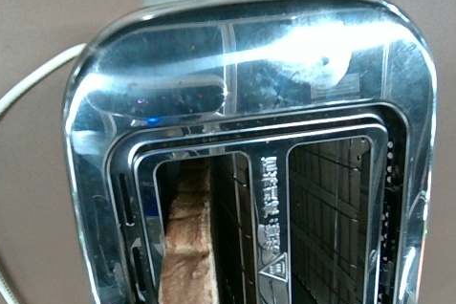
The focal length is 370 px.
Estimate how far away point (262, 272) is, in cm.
15.8
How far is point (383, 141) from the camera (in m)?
0.15
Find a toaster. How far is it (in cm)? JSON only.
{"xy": [302, 90], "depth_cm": 13.3}
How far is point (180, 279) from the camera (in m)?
0.13
